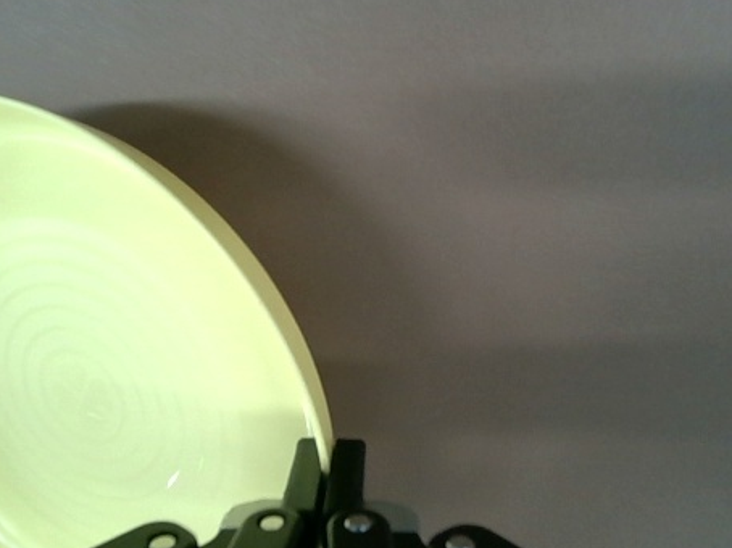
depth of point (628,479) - 21.9 cm
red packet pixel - red packet not found
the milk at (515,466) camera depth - not in this picture
